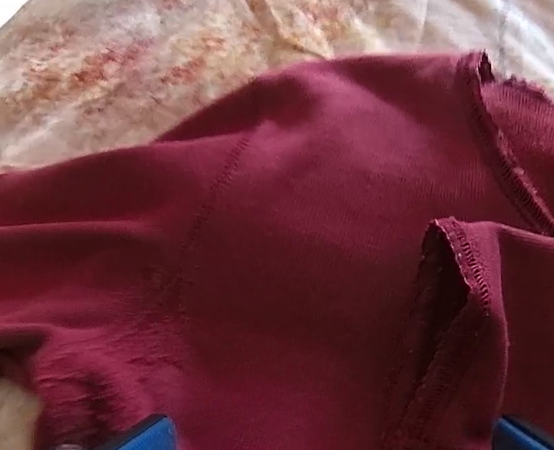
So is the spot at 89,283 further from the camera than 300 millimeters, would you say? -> no
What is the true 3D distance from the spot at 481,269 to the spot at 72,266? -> It comes to 156 millimeters.
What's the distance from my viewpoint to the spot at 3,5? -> 1198 millimeters from the camera.
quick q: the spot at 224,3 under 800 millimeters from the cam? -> yes
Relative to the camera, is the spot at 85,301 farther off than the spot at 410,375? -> yes
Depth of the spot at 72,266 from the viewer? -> Approximately 193 millimeters.
